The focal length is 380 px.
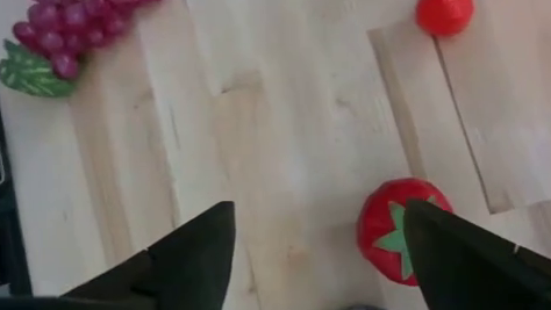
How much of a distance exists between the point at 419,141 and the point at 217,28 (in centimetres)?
18.1

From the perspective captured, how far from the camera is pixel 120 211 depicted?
309mm

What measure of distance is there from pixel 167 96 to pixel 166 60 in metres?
0.03

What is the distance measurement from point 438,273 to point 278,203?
0.20 metres

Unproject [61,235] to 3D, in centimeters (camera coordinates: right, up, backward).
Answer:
(-17.6, -6.6, -31.7)

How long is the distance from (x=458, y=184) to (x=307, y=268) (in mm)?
125

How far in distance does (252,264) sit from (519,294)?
0.24 meters

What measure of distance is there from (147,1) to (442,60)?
238 mm

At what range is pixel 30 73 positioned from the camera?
28.8 centimetres

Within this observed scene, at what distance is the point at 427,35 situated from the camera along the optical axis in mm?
276

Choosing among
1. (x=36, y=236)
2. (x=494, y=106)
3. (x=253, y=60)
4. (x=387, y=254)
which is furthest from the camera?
(x=36, y=236)

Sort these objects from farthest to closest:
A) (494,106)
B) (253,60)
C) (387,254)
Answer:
(253,60) > (494,106) > (387,254)

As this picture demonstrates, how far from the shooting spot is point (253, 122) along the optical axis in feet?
0.97

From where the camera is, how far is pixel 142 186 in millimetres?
307

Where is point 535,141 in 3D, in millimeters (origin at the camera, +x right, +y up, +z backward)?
(182, 10, -255)

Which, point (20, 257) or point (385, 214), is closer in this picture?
point (385, 214)

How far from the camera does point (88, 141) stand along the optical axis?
1.049 feet

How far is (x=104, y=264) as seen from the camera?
30.8 centimetres

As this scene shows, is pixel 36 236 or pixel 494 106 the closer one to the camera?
pixel 494 106

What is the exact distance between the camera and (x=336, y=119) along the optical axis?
0.28 meters

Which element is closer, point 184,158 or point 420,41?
point 420,41

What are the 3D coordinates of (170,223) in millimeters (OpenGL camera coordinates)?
(-82, -54, -300)

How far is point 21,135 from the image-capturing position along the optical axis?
33.2 centimetres
